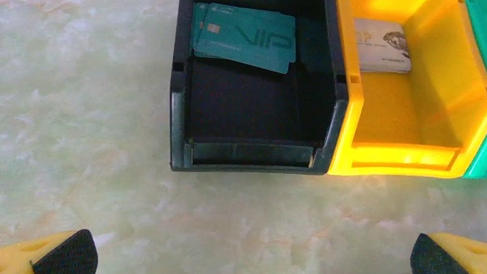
how far is the black bin at (242,117) off the gripper centerline, left or right in centimetres? Round it. Write numbers in words. left by one centimetre
Forward distance along the gripper's axis, fingertips to the black bin at (242,117) in centimetres? Round it. Write numbers in words. nineteen centimetres
